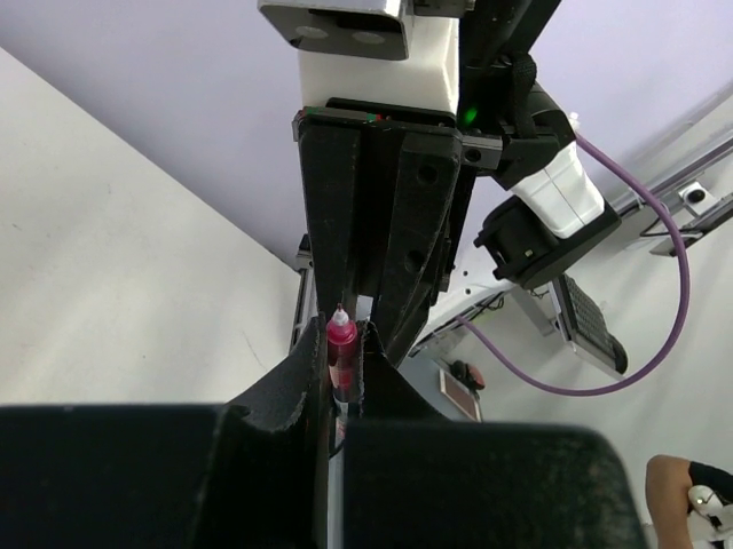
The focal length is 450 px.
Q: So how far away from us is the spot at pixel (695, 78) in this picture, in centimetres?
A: It's about 75.1 centimetres away.
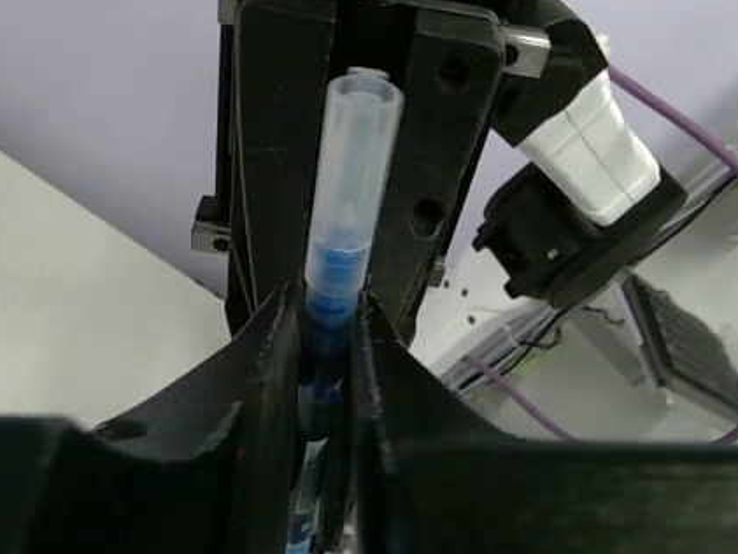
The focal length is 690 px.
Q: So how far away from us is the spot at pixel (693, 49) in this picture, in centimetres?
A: It's about 80.3 centimetres away.
